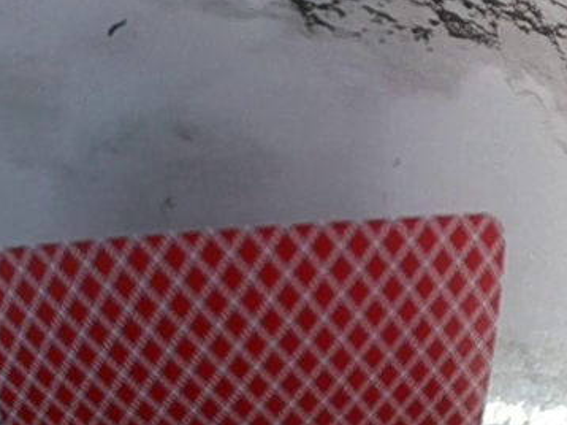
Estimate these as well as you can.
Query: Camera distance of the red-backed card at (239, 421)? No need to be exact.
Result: roughly 6 cm
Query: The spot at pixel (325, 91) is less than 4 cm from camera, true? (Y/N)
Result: N
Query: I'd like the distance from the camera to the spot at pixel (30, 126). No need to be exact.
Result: roughly 7 cm
